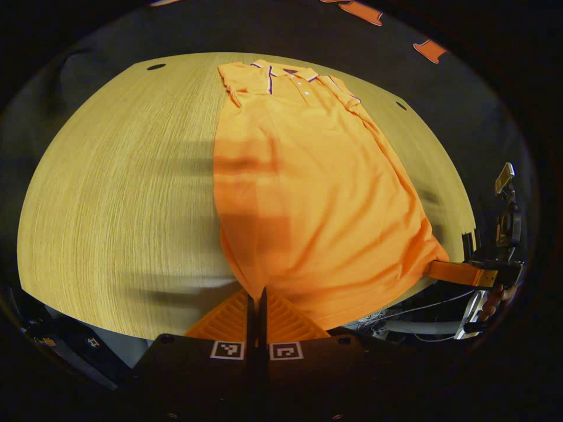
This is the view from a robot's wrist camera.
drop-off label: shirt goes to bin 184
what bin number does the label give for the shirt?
the label says bin 184.
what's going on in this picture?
an orange polo shirt is spread out on a wood-grain table, with a gripper at its bottom hem and another gripper at the hem's right corner.
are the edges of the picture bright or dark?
the edges are very dark, with black corners around a rounded fisheye view.
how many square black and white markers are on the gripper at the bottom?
two markers
What distance is the shirt @ (302, 193) from the camera at (mm)?
197
